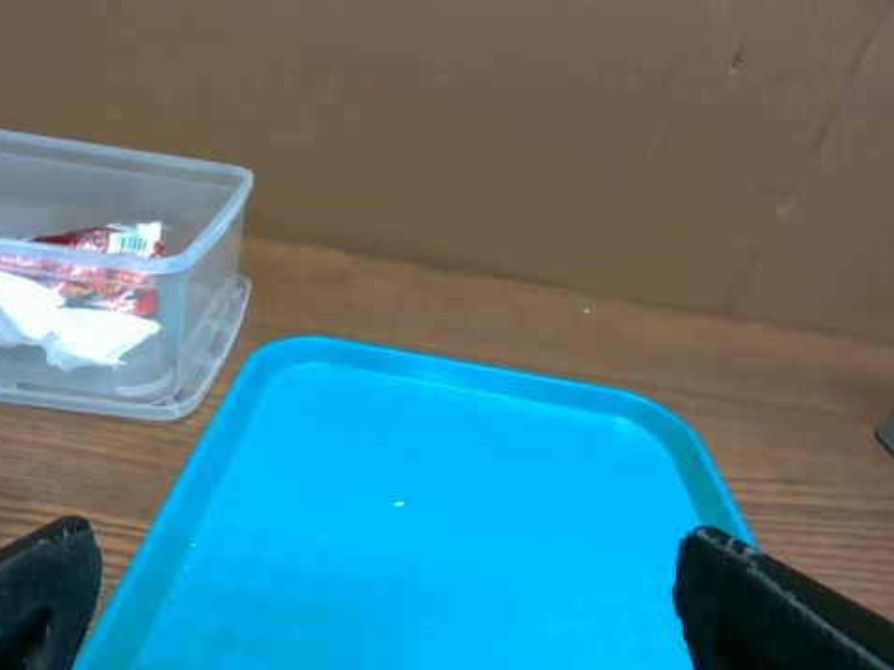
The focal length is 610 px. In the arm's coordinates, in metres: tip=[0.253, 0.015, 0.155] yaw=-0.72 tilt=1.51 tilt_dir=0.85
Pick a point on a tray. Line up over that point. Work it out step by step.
Tray: at (433, 510)
Where the gripper would land: below the image
Error right in the image ~ 0.049 m
Error up in the image ~ 0.171 m
Image right, in the arm's axes = (cos(yaw), sin(yaw)) = (cos(-0.72), sin(-0.72)) = (0.752, -0.659)
Image up, in the arm's axes = (-sin(yaw), cos(yaw)) = (0.659, 0.752)
Move = error right * image right + error up * image up = 0.049 * (0.752, -0.659) + 0.171 * (0.659, 0.752) = (0.150, 0.096) m
Target = tip + move = (0.253, 0.015) + (0.150, 0.096) = (0.403, 0.111) m
Distance to move = sqrt(0.150**2 + 0.096**2) = 0.178 m
Lined up to begin with (within 0.02 m)? 0.178 >= 0.02, so no
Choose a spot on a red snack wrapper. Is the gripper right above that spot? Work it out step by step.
Red snack wrapper: at (114, 289)
Where the gripper would land: below the image
Error right in the image ~ -0.136 m
Error up in the image ~ 0.224 m
Image right, in the arm's axes = (cos(yaw), sin(yaw)) = (cos(-0.72), sin(-0.72)) = (0.752, -0.659)
Image up, in the arm's axes = (-sin(yaw), cos(yaw)) = (0.659, 0.752)
Move = error right * image right + error up * image up = -0.136 * (0.752, -0.659) + 0.224 * (0.659, 0.752) = (0.045, 0.258) m
Target = tip + move = (0.253, 0.015) + (0.045, 0.258) = (0.298, 0.273) m
Distance to move = sqrt(0.045**2 + 0.258**2) = 0.262 m
Lined up (within 0.02 m)? 0.262 >= 0.02, so no
